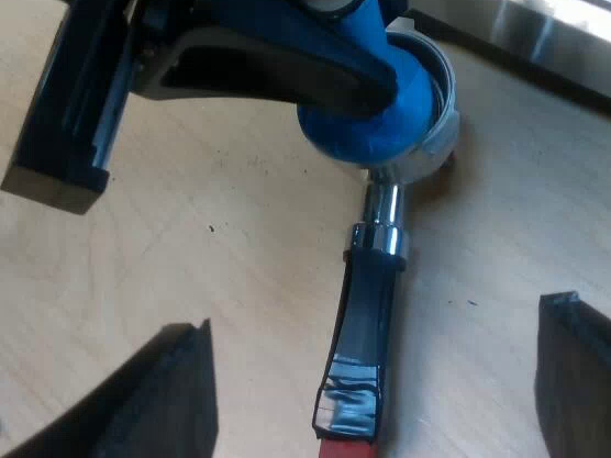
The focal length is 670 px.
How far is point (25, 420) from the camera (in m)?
0.30
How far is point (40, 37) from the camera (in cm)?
40.9
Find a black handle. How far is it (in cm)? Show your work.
Position in the image: (350, 392)
Endpoints: (333, 341), (386, 351)
Apparent size = sqrt((386 - 333)^2 + (351 - 341)^2) = 54 px
Real size: about 2.0 cm
Depth = focal length * real size / apparent size = 670 * 2.0 / 54 = 24.8 cm
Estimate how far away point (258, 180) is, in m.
0.33
